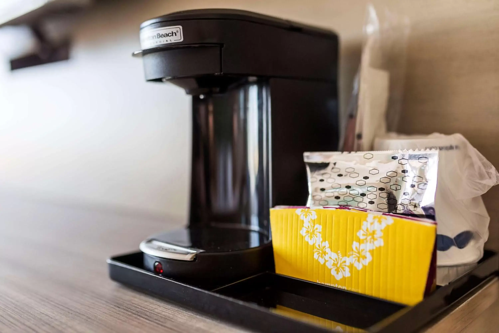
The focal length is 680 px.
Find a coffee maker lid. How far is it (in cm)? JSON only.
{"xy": [234, 48], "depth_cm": 59.3}
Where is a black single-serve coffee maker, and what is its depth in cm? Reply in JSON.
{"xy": [241, 131], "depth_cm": 68.2}
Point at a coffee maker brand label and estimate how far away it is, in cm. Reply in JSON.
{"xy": [160, 36], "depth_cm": 59.0}
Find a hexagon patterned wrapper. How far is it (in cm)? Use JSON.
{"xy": [374, 180], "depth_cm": 55.6}
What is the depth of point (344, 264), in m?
0.538
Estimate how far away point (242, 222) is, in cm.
69.1
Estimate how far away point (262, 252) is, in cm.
59.6
